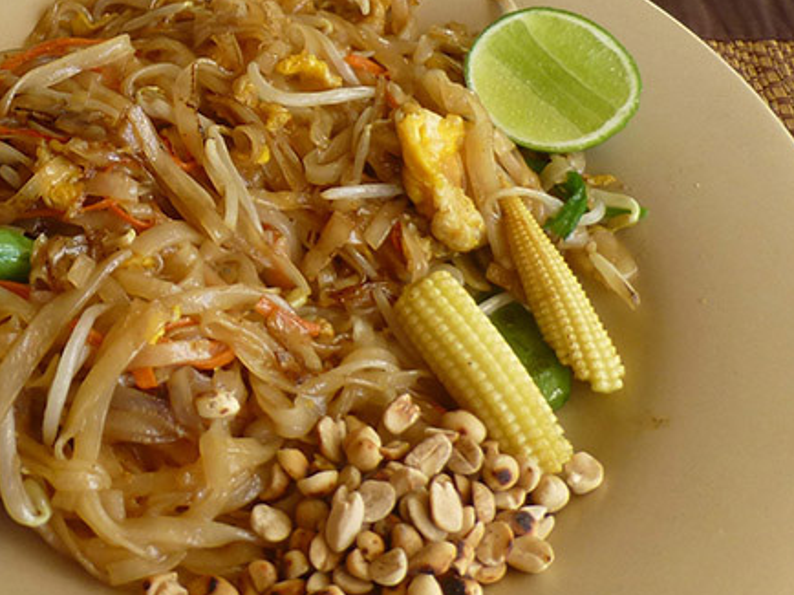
the baby corn at 482,368 z distance from camera: 37 cm.
lens-to-spot at pixel 679,352 distance: 37 cm.
distance between the baby corn at 482,368 and the stir-fried noodle dish at 235,295: 6 cm.
sensor-to-stir-fried noodle dish distance: 38 cm.
distance between the spot at pixel 213,178 and the spot at pixel 160,381: 5 cm.
